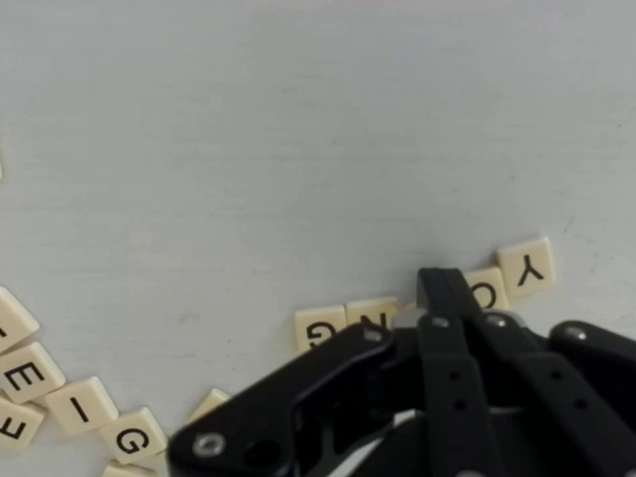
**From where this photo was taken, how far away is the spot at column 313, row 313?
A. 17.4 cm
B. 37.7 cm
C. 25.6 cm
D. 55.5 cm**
A. 17.4 cm

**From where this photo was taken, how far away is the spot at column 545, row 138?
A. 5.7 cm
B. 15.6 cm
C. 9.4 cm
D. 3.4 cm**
B. 15.6 cm

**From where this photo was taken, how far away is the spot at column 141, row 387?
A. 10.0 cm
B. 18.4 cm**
B. 18.4 cm

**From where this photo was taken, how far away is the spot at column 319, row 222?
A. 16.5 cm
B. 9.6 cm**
A. 16.5 cm

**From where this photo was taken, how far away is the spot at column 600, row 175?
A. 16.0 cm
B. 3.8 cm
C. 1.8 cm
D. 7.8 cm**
A. 16.0 cm

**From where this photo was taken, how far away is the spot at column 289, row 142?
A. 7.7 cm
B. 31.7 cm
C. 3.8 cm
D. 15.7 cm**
D. 15.7 cm

